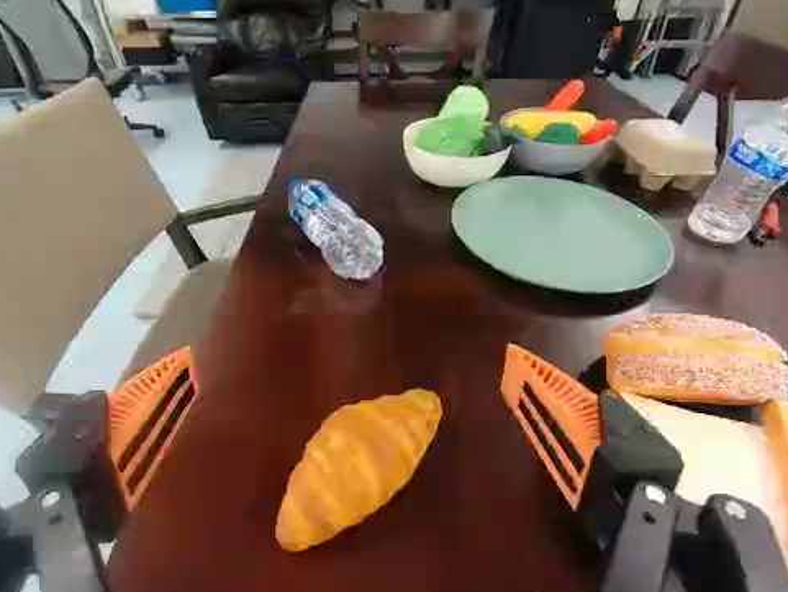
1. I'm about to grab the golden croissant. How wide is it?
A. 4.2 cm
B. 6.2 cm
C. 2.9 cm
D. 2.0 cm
B.
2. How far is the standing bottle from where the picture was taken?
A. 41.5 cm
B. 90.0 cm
A.
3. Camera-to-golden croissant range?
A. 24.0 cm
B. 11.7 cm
A.
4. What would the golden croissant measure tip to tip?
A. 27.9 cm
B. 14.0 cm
B.
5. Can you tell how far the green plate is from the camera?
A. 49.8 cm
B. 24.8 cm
A.
